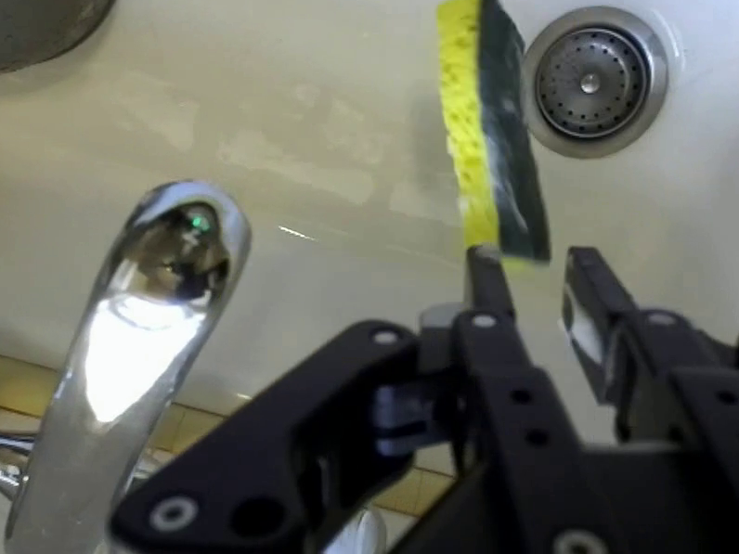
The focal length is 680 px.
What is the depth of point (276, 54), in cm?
49.5
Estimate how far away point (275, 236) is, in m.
0.533
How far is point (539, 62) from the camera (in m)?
0.504
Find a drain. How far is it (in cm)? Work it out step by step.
Location: (592, 70)
Edge pixels: (595, 7), (595, 156)
Size in pixels = 156 - 7 = 149 px
Real size ≈ 11.0 cm
Depth = focal length × real size / size in pixels = 680 × 11.0 / 149 = 50.2 cm
